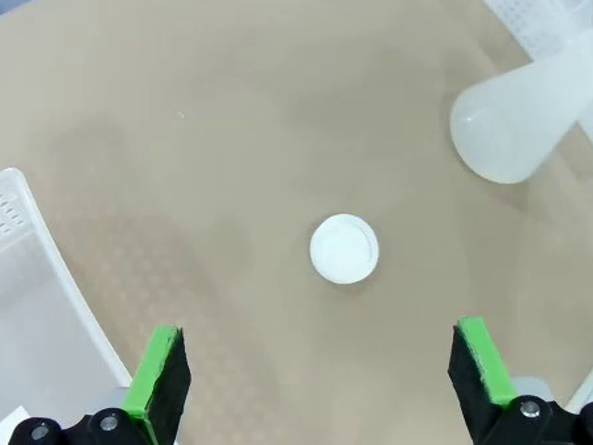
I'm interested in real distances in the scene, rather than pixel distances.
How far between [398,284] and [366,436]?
123 millimetres

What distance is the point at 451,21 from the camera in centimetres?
47.2

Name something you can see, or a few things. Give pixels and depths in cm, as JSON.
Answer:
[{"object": "white round cap", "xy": [344, 246], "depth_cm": 36.4}]

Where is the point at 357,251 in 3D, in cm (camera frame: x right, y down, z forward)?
(4.7, 2.3, 36.6)

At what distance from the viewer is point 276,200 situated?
36.7 cm

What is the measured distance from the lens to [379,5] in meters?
0.450

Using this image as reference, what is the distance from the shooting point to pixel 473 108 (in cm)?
42.8

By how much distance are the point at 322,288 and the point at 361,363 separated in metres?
0.065

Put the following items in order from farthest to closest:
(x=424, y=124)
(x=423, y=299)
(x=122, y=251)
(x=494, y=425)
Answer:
(x=424, y=124) → (x=423, y=299) → (x=122, y=251) → (x=494, y=425)

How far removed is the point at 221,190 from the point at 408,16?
276 millimetres

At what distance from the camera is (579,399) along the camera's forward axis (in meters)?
0.554

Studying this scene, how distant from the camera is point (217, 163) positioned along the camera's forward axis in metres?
0.362

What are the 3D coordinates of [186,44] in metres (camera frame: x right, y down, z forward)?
(-0.095, -0.151, 0.381)

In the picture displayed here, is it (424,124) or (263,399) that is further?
(424,124)

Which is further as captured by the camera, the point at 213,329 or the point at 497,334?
the point at 497,334

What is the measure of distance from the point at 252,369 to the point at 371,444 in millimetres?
110

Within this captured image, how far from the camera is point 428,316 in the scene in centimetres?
37.6

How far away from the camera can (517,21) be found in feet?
1.565
